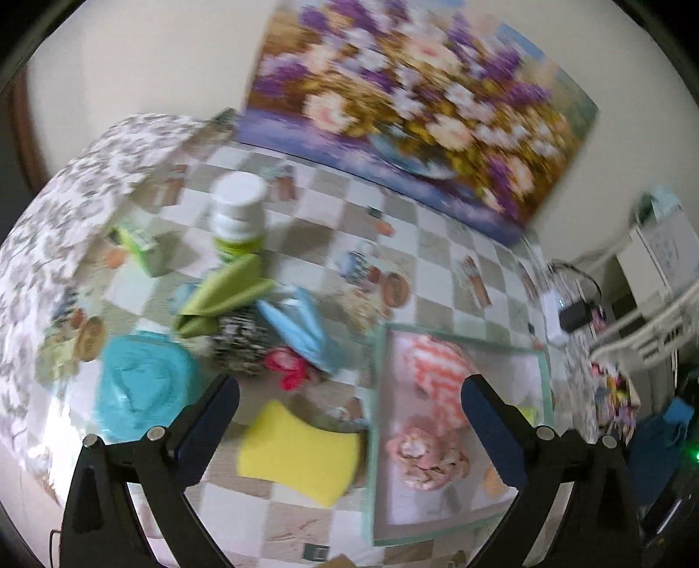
- I need to know if the red cloth near x=291, y=372 is closer than 9cm to the camera.
- no
- Who is nearer to the camera, the yellow sponge near x=299, y=455 or the teal pouch near x=140, y=389?
- the teal pouch
- Point x=199, y=95 or the blue cloth near x=302, y=328, farther from camera?
- point x=199, y=95
- need distance the yellow sponge near x=299, y=455 to point x=207, y=150
A rough figure will do.
- about 47cm
- How far is the white bottle near x=238, y=219 away from the red cloth near x=291, y=372? A rough figure will do.
- about 14cm
- Depth of the folded green cloth near x=223, y=302 from the viewer? A rough figure will do.
- about 22cm
- What distance separates the white bottle near x=238, y=219 from the camera? A rough figure will do.
- about 22cm
- Say the depth of the bench near x=441, y=249. A rough figure will do.
- about 41cm
